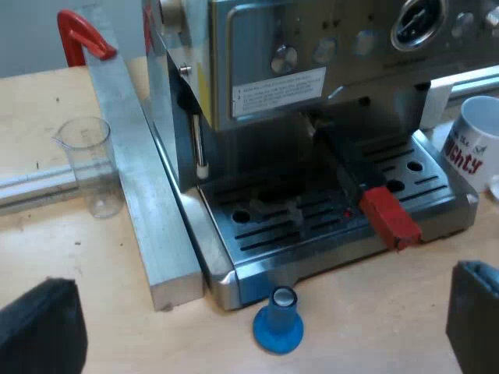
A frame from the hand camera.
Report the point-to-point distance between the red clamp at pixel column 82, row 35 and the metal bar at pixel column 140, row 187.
0.308 meters.
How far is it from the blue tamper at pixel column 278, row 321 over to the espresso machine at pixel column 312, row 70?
0.229 meters.
